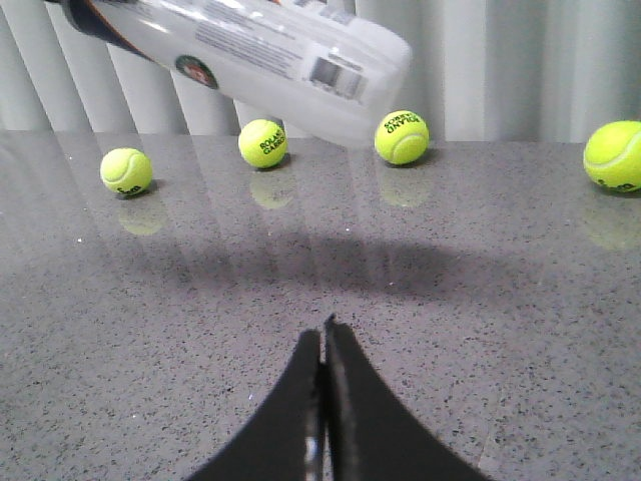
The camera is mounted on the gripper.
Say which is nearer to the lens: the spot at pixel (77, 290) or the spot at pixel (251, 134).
The spot at pixel (77, 290).

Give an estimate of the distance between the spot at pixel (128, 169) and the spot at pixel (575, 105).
About 0.577 m.

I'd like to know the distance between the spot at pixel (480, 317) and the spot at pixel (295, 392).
About 0.303 m.

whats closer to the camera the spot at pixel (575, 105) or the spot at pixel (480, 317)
The spot at pixel (480, 317).

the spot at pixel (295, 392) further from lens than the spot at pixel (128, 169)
No.

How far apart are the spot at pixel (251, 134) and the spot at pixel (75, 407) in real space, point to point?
About 0.429 m.

